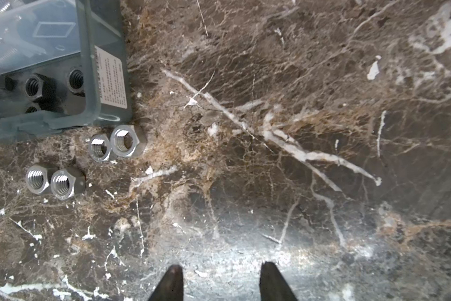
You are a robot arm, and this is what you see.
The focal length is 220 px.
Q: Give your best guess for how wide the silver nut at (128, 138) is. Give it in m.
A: 0.028 m
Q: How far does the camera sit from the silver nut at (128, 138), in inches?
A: 7.2 in
